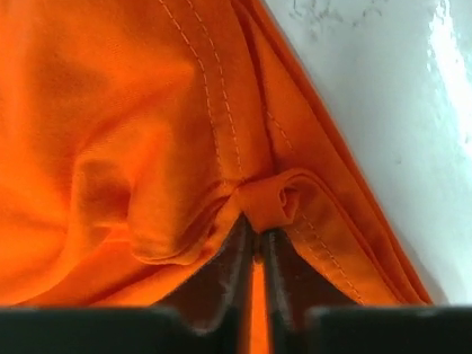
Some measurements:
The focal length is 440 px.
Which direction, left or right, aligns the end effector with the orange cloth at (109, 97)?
The lateral correction needed for the orange cloth at (109, 97) is to the left.

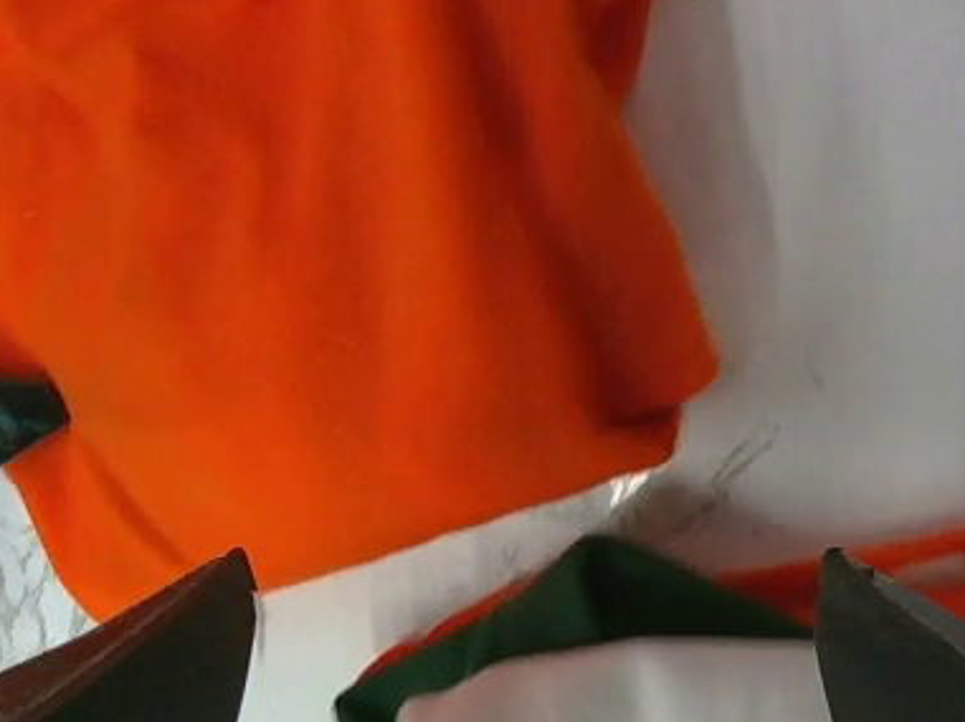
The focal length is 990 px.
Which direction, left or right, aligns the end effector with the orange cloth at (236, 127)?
The lateral correction needed for the orange cloth at (236, 127) is to the left.

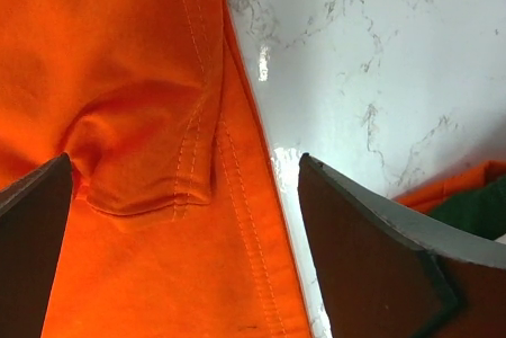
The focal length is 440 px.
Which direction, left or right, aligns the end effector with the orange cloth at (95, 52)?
The lateral correction needed for the orange cloth at (95, 52) is to the left.

